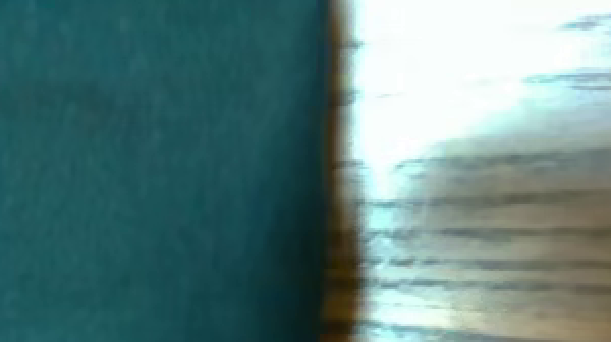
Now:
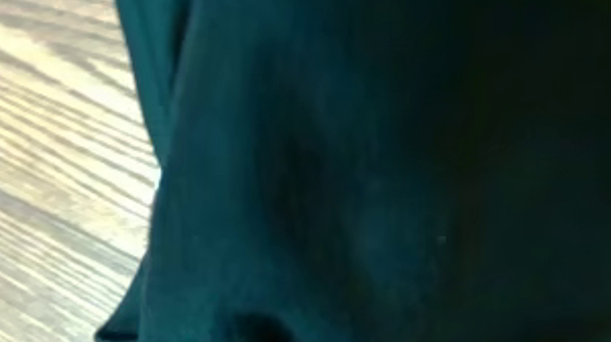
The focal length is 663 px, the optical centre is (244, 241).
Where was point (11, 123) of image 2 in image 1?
out of view
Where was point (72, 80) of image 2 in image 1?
out of view
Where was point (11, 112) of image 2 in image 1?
out of view
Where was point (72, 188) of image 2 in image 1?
out of view
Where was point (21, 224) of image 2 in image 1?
out of view
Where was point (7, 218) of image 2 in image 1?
out of view
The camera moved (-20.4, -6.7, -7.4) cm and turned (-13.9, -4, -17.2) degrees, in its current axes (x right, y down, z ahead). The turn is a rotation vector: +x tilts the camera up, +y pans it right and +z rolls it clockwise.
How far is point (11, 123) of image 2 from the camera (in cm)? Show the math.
Match in image 1: out of view, so can't triangulate
Depth by eye ≈ 30.3 cm
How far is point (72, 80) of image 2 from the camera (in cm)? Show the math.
Match in image 1: out of view, so can't triangulate
Depth by eye ≈ 28.5 cm
